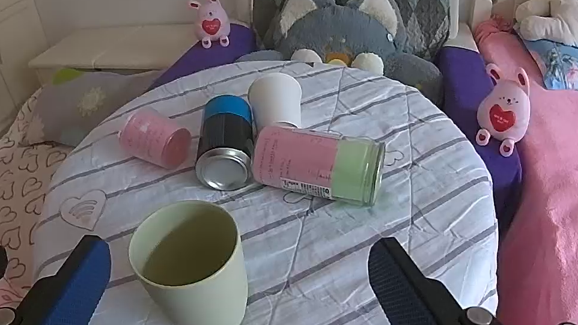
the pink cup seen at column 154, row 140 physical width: 5.8 cm.
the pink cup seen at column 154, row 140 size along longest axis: 8.8 cm.
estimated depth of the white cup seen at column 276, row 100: 44.9 cm.
